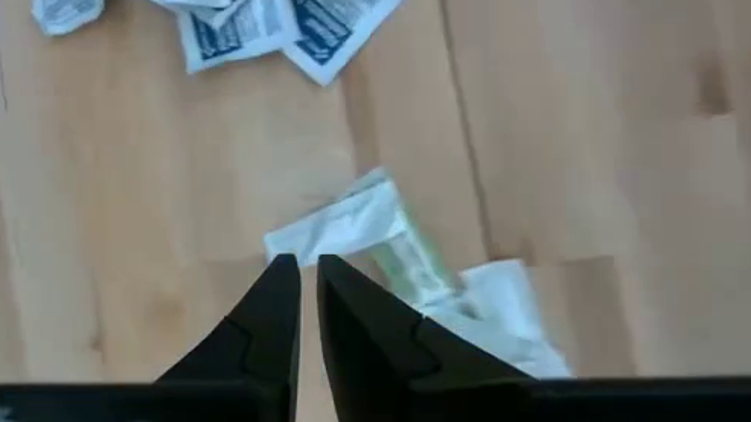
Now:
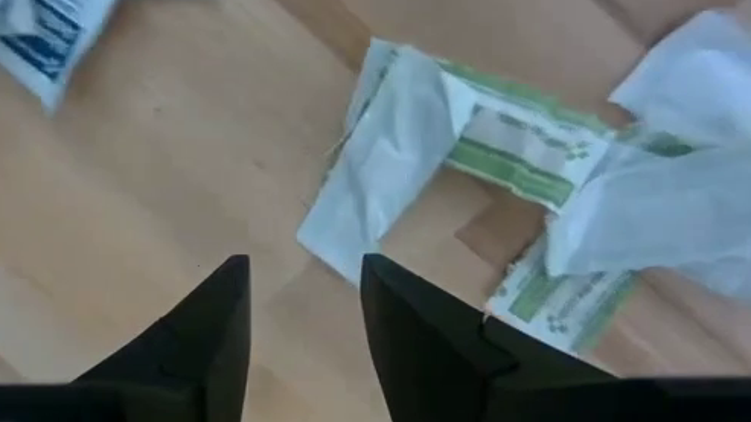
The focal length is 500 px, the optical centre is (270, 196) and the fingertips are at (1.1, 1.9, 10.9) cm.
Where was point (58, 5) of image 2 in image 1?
[240, 28]
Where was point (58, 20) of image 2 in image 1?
[233, 34]
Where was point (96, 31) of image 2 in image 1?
[248, 56]
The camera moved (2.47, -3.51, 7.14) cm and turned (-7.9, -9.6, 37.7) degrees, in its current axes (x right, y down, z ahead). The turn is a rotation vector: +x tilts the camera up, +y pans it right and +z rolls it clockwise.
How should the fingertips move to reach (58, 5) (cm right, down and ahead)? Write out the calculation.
Match in image 1: (240, 28)
Lens distortion: small
With the camera's turn undone = (240, 28) rotated by (7.9, 9.6, -37.7) degrees = (196, -15)
Shift in x = 196 − 58 = 138 px
Pixels from centre = 196 − 270 = -74 px
Depth = (focal length × move right − pixels from centre × move ahead) ÷ shift = (500 × 2.47 − (-74) × 7.14) ÷ 138 = (1235 − (-528.36)) ÷ 138 = 1763.36 ÷ 138 = 12.8 cm
Right of the camera = (x − centre x) × depth ÷ focal length = (58 − 270) × 12.8 ÷ 500 = -5.4 cm
Down from the camera = (y − centre y) × depth ÷ focal length = (5 − 196) × 12.8 ÷ 500 = -4.9 cm
From the fingertips = (right, down, depth) − fingertips = (-5.4, -4.9, 12.8) − (1.1, 1.9, 10.9) = (-6.5, -6.8, 1.9) cm
Is that point where the fingertips would close? no
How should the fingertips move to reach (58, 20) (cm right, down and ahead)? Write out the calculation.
Match in image 1: (233, 34)
Lens distortion: small
With the camera's turn undone = (233, 34) rotated by (7.9, 9.6, -37.7) degrees = (194, -5)
Shift in x = 194 − 58 = 136 px
Pixels from centre = 194 − 270 = -76 px
Depth = (focal length × move right − pixels from centre × move ahead) ÷ shift = (500 × 2.47 − (-76) × 7.14) ÷ 136 = (1235 − (-542.64)) ÷ 136 = 1777.64 ÷ 136 = 13.1 cm
Right of the camera = (x − centre x) × depth ÷ focal length = (58 − 270) × 13.1 ÷ 500 = -5.6 cm
Down from the camera = (y − centre y) × depth ÷ focal length = (20 − 196) × 13.1 ÷ 500 = -4.6 cm
From the fingertips = (right, down, depth) − fingertips = (-5.6, -4.6, 13.1) − (1.1, 1.9, 10.9) = (-6.7, -6.5, 2.2) cm
Is that point where the fingertips would close? no
